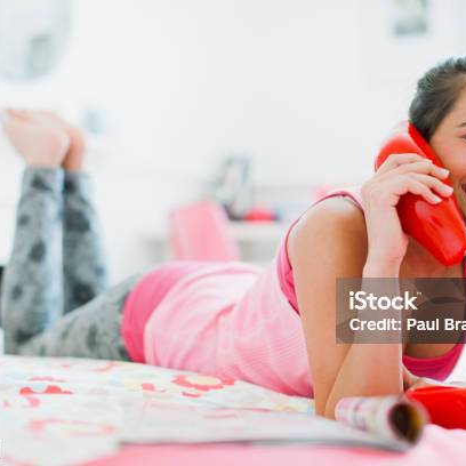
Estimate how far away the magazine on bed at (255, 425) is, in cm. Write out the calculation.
Endpoints: (124, 423), (425, 423)
True span ≈ 30.4 cm
Apparent span = 425 - 124 = 301 px
Focal length ≈ 660 px
Depth = focal length * true span / apparent span = 660 * 30.4 / 301 = 66.7 cm
